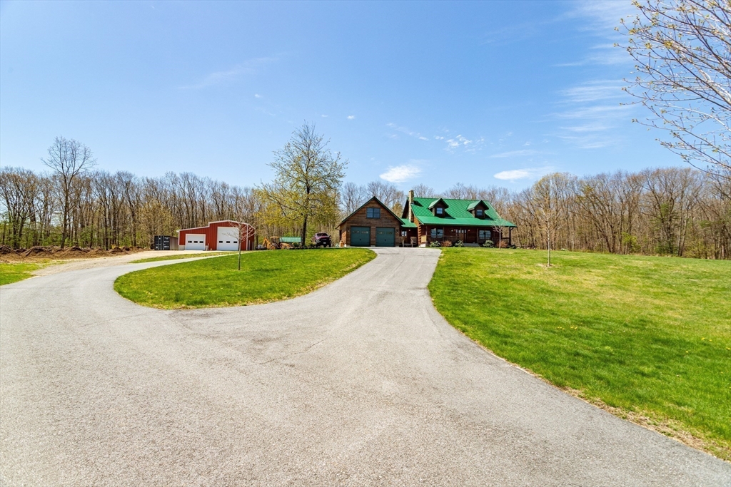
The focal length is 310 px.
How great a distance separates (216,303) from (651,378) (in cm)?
1117

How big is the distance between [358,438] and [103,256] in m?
39.4

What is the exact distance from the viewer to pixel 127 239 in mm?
52281

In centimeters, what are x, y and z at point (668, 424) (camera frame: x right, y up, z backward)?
(395, -236, -405)

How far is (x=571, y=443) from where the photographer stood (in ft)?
11.5

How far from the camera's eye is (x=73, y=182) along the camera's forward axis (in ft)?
150

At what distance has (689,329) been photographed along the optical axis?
30.6 ft

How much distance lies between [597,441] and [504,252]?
80.3ft

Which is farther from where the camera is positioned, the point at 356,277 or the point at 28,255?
the point at 28,255

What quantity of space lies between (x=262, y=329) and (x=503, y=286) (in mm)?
11402

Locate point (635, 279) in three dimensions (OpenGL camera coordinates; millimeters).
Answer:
(14278, -1886, -16406)

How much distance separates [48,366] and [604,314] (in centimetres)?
1447

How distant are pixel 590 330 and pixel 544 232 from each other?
14456 mm

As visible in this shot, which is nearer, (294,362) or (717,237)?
(294,362)

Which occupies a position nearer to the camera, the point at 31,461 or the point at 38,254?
the point at 31,461

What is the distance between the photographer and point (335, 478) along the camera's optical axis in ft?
9.14

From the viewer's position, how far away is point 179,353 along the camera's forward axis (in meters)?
5.99

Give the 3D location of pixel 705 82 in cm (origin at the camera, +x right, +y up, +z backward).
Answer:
(419, 199, -382)

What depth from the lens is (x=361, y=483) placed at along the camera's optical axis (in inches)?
108

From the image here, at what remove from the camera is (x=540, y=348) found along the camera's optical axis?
686cm

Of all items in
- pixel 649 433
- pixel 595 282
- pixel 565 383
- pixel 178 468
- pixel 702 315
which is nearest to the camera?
pixel 178 468

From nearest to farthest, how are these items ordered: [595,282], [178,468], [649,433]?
[178,468], [649,433], [595,282]

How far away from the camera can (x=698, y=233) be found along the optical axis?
1455 inches
